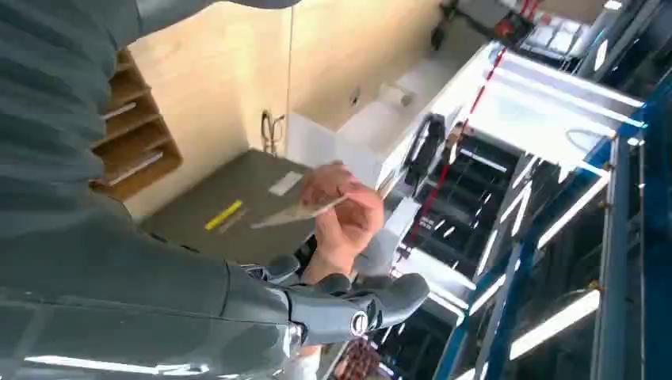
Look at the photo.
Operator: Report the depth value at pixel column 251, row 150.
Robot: 69.0 centimetres
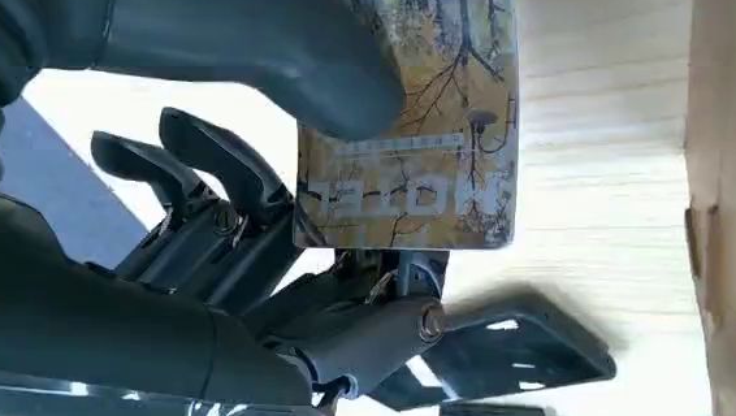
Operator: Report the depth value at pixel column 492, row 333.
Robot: 26.2 centimetres
